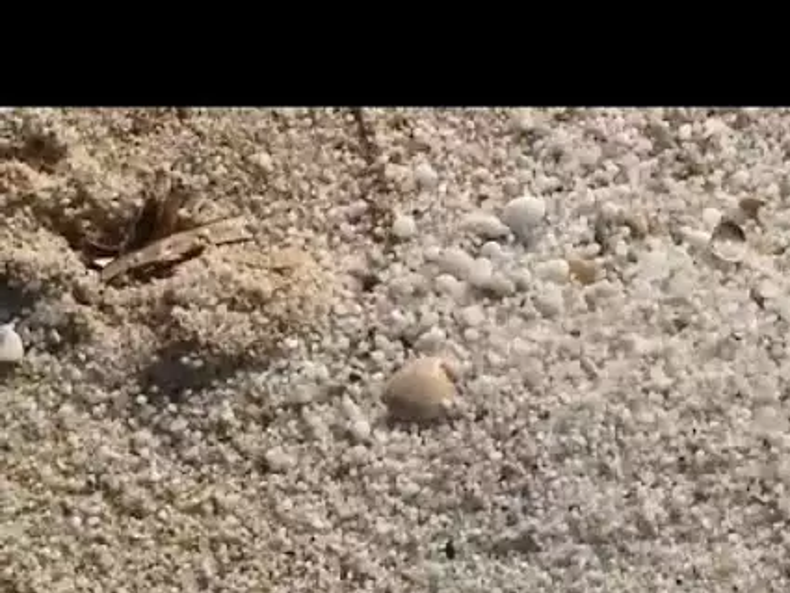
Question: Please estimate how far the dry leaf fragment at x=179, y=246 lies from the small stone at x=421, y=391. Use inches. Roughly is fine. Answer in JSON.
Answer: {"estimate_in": 2}

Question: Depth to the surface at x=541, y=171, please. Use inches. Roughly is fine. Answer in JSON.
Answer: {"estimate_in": 19}

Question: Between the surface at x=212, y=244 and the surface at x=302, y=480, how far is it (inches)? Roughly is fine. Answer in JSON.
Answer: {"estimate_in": 2}

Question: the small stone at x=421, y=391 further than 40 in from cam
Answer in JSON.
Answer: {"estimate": false}

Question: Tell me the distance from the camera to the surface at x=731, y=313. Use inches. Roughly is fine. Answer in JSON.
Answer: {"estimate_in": 18}

